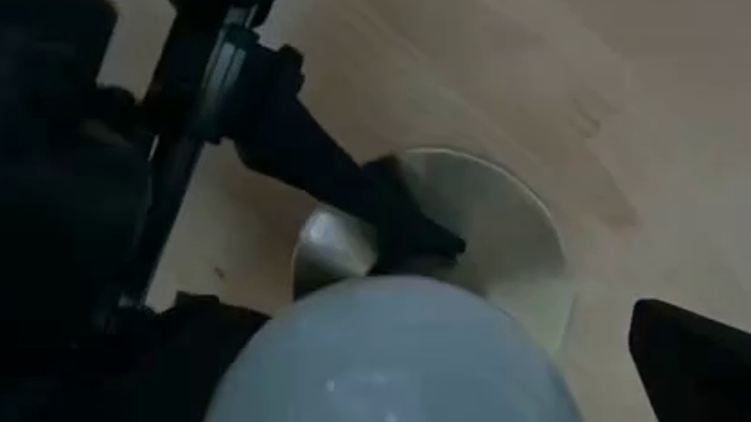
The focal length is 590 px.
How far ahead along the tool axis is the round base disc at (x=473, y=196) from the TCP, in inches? 4.3 in ahead.
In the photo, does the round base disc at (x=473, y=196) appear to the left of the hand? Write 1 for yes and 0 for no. 0
